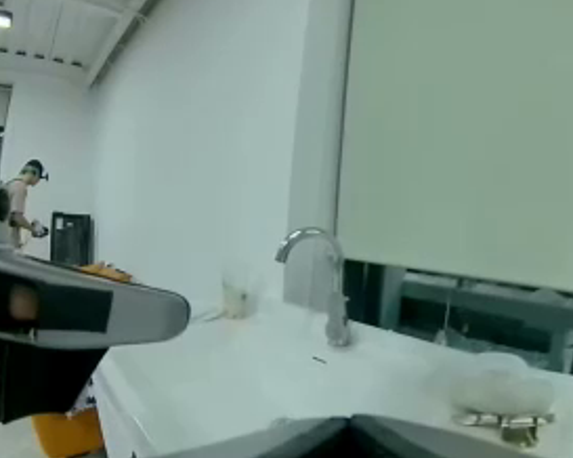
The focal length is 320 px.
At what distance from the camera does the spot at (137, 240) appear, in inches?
77.1
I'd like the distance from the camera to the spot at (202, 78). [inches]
54.7
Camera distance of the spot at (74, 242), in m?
3.055
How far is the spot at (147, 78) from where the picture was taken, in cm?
203.2
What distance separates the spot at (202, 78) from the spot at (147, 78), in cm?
91.2
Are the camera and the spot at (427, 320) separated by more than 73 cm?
Yes
